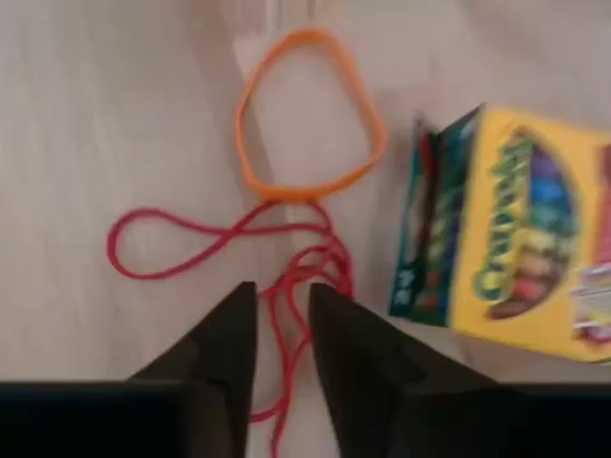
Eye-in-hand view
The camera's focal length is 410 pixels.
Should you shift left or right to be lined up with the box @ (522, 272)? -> From what I can see, right.
